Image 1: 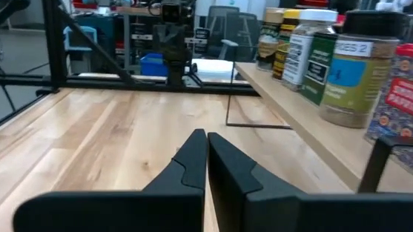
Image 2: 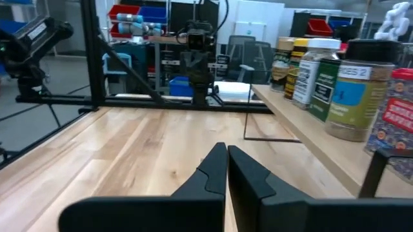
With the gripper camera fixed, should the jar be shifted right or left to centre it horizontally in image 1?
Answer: left
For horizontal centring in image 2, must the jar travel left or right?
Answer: left
